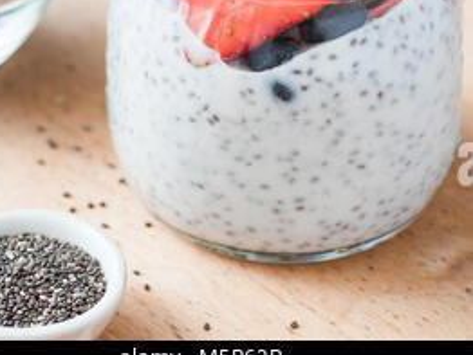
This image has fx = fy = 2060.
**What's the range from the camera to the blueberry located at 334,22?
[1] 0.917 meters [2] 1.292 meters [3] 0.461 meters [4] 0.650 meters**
3

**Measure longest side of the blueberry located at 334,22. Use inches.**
0.6 inches

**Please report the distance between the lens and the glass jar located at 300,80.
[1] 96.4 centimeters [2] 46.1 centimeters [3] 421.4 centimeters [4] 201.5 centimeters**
2

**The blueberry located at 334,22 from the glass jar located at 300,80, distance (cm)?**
1.5 centimeters

